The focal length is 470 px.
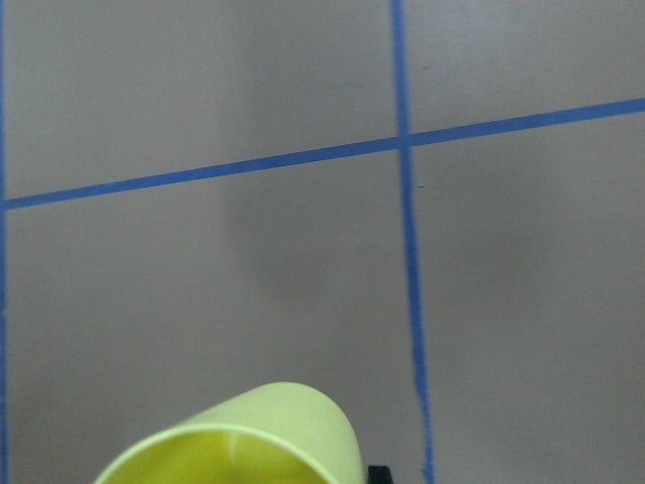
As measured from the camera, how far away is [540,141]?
1.157 feet

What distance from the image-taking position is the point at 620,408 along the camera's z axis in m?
0.331

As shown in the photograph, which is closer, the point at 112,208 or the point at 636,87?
the point at 636,87

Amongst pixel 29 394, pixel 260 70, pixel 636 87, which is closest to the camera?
pixel 636 87

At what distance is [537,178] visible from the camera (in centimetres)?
35.2

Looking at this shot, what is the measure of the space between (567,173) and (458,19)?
14.9cm

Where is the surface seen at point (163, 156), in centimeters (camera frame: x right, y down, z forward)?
(-14.4, -7.6, 42.3)

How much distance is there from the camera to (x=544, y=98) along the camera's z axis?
35.4 centimetres

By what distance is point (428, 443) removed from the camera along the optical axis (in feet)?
1.181

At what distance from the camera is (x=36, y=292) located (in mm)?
444

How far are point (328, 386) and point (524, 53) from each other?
11.97 inches

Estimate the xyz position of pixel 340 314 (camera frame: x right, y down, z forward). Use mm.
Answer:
(14, 60, 379)

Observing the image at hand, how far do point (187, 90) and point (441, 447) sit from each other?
370mm

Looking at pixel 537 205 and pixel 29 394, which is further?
pixel 29 394

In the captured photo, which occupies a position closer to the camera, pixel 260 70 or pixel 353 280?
pixel 353 280

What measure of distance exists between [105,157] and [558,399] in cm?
43.5

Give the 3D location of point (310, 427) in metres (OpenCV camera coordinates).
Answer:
(-0.003, 0.048, 0.121)

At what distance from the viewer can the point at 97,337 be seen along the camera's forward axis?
42.7cm

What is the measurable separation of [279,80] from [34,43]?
0.867 ft

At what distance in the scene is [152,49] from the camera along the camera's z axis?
43.2cm

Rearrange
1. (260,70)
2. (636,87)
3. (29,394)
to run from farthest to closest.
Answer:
(29,394)
(260,70)
(636,87)

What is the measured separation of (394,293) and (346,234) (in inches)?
2.44

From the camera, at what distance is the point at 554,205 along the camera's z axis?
348 millimetres
